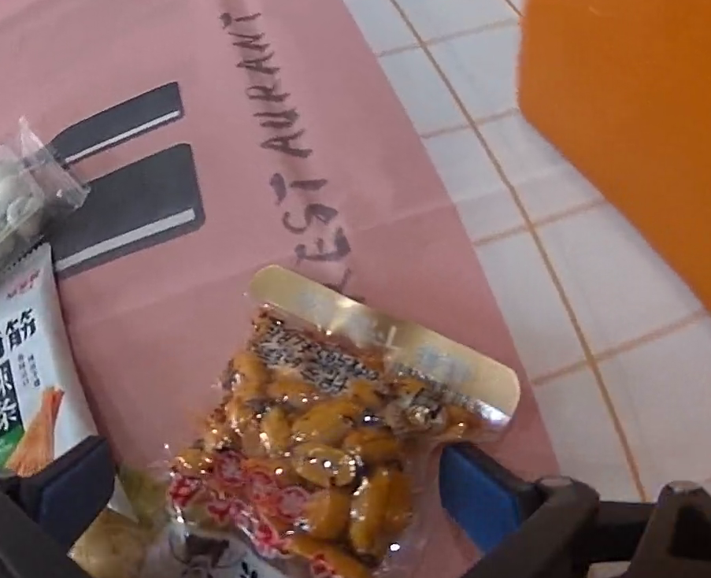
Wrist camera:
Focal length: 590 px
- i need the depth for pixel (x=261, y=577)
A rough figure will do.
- The camera is 126 mm from pixel (x=261, y=577).
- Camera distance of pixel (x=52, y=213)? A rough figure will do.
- It's 214 mm away.
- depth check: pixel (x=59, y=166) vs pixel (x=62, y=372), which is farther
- That would be pixel (x=59, y=166).
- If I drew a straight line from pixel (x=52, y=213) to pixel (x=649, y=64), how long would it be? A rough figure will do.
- Roughly 217 mm in a straight line.
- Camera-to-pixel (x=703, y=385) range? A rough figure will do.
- I'd estimate 160 mm.
